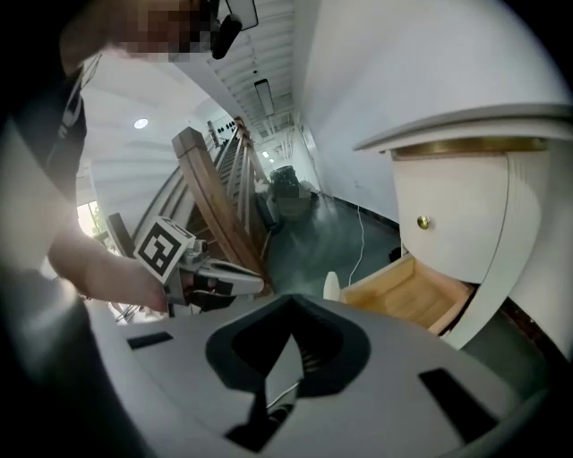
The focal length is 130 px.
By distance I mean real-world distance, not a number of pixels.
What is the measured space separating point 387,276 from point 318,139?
2.665 m

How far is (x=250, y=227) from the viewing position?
1.528m

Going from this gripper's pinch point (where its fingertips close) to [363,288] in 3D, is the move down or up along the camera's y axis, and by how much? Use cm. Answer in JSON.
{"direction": "down", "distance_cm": 13.4}

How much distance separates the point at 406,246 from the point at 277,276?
1.142 metres

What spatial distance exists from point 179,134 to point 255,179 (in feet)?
6.021

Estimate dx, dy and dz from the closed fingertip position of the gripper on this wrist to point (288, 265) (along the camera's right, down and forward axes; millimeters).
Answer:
(-4, 342, 1254)

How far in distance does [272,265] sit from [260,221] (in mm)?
794

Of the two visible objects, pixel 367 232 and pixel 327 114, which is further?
pixel 327 114

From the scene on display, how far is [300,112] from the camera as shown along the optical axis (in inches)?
96.80

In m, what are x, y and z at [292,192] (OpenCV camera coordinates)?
(0.063, -0.860, 3.321)

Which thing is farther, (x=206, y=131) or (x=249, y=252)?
(x=206, y=131)

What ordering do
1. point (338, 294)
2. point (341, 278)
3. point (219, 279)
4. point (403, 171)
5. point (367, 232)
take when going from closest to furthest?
point (219, 279) → point (403, 171) → point (338, 294) → point (341, 278) → point (367, 232)

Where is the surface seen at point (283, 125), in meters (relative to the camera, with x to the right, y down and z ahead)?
(-0.206, -3.232, 3.709)

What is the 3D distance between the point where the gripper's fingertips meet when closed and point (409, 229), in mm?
337

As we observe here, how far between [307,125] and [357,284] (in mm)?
3172

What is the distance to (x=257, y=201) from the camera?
6.954 ft

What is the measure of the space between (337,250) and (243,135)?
2.702m

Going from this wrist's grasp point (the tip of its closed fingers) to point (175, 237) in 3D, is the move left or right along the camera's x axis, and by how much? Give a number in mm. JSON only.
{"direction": "left", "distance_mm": 134}

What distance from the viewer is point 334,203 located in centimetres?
264.0

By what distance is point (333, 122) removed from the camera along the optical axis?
143.6 centimetres

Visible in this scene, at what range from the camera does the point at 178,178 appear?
2.181m

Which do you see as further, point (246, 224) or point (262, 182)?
point (262, 182)

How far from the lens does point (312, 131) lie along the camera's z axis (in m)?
2.316

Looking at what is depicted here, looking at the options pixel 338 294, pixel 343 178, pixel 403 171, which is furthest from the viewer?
pixel 343 178

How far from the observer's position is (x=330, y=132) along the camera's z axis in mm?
1659

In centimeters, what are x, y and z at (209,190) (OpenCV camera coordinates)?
(-50.2, -23.0, 75.2)

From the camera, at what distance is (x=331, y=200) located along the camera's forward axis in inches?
114.32
